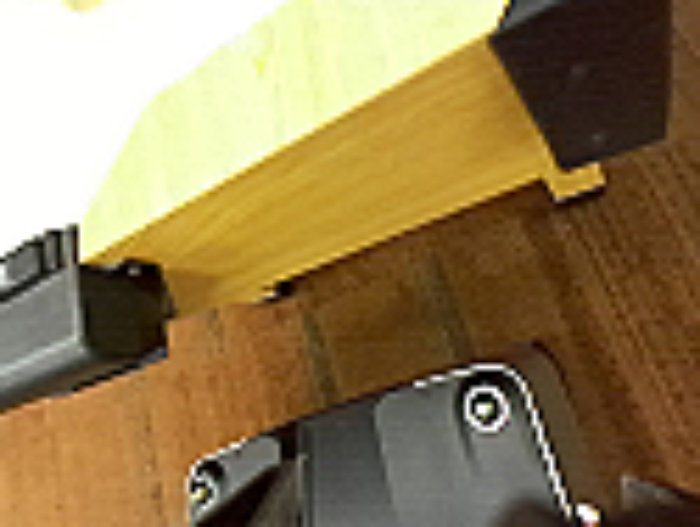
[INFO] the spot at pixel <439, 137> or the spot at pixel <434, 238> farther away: The spot at pixel <434, 238>.
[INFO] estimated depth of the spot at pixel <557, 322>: 85.4 centimeters.
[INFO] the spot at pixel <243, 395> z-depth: 123.5 centimeters.
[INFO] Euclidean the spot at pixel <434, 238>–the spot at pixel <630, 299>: 37.0 centimeters.
